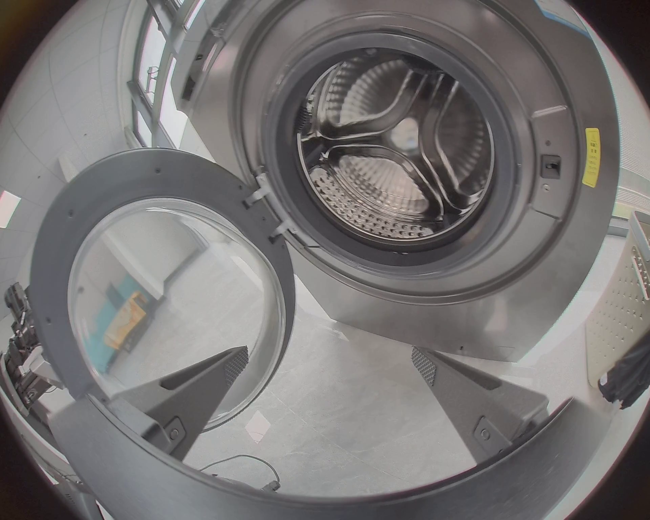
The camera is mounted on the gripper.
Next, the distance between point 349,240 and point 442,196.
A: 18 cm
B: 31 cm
B
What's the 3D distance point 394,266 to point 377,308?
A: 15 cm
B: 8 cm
A
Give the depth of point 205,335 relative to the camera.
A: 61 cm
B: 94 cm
B
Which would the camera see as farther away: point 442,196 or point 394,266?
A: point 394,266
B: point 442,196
B
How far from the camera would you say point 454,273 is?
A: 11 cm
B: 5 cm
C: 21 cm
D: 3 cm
C
